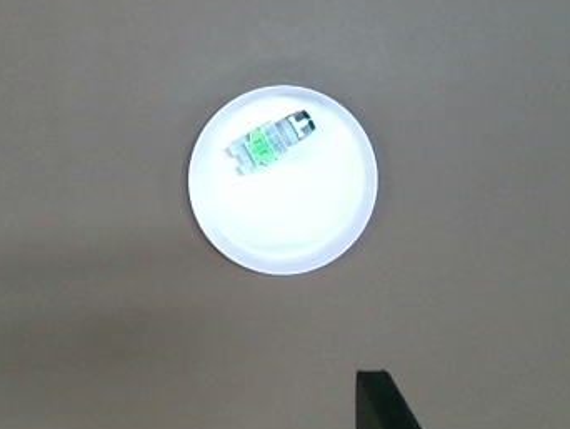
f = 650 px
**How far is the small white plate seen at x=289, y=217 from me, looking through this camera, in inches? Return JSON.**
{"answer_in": 25.3}

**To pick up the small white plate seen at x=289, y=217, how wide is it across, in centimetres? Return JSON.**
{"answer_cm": 18.4}

